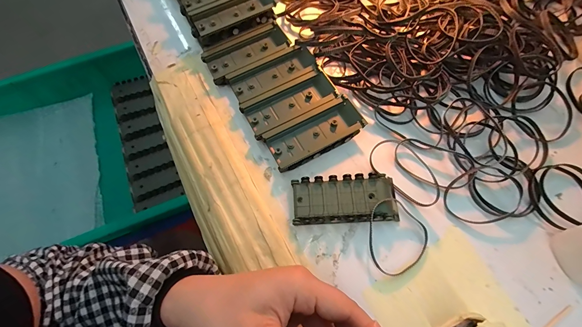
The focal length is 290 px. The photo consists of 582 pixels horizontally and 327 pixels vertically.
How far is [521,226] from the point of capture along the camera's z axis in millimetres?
262

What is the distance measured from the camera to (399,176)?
28.5 cm

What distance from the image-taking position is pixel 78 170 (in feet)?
1.79

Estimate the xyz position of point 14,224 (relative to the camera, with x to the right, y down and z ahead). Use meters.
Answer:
(-0.496, 0.111, 0.518)

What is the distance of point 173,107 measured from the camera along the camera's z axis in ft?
1.06

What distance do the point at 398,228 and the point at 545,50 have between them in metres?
0.26

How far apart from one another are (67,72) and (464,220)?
0.69 metres

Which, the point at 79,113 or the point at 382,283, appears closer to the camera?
the point at 382,283

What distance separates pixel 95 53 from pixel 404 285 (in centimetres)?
65.9

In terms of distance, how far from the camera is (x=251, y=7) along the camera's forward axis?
34.5 cm

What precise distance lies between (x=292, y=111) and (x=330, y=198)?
0.10 m

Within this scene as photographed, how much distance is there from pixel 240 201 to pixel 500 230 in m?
0.24

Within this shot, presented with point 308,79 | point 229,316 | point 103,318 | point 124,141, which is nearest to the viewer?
point 229,316

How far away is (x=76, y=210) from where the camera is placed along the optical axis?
0.52 meters

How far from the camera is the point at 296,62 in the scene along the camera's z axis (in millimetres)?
332

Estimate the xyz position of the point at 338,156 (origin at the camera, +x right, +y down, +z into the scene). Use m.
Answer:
(0.049, -0.007, 0.298)

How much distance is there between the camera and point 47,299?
241 millimetres

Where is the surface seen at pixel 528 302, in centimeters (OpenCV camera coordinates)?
(19.8, 11.6, 24.0)

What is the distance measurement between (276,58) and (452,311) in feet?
0.99

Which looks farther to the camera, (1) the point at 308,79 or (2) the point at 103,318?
(1) the point at 308,79

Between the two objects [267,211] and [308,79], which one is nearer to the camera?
[267,211]

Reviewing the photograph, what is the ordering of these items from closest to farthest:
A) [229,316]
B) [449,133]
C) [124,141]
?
1. [229,316]
2. [449,133]
3. [124,141]

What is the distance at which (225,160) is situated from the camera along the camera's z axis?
291 millimetres
